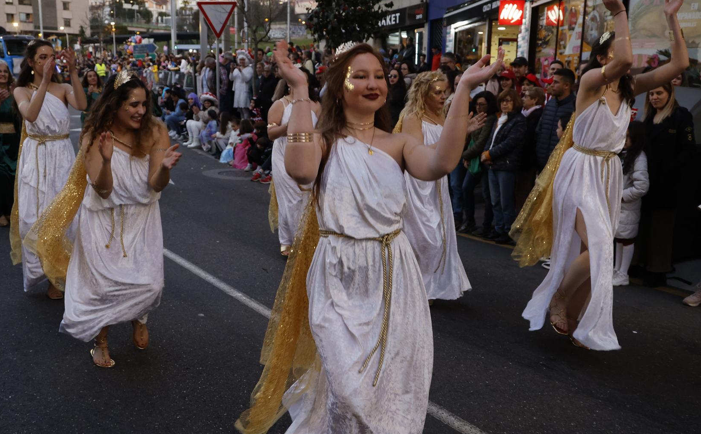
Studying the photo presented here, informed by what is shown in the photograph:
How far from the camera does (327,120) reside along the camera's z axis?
3.04 metres

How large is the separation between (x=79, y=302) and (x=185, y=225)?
14.2ft

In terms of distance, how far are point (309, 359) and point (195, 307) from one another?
2.52m

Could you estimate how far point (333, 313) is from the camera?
2.93 m

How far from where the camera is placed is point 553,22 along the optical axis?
16.6 metres

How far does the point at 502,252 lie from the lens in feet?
25.4

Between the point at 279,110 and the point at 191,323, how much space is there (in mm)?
2487

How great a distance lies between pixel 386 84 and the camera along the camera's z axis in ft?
9.92

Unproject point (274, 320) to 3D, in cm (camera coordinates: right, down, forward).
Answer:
(-37, 50, 336)

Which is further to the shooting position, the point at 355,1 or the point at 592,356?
the point at 355,1

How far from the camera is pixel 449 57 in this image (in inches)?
455

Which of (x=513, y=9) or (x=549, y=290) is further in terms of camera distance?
(x=513, y=9)

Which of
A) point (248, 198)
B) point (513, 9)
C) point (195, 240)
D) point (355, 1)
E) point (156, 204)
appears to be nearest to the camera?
point (156, 204)

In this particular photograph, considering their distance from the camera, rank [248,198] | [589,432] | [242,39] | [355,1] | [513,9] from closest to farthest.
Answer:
[589,432] < [248,198] < [355,1] < [513,9] < [242,39]

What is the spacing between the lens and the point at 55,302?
5.71 m

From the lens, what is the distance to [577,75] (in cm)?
1000

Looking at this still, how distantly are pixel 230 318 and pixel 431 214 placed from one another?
6.02 ft

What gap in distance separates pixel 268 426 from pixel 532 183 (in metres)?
5.99

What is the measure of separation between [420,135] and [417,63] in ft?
71.6

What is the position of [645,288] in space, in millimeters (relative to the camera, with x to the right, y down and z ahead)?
(2734, 666, 6565)

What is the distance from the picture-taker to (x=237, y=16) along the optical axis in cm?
4311

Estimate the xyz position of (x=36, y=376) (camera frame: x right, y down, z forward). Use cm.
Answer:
(-197, 100, 428)
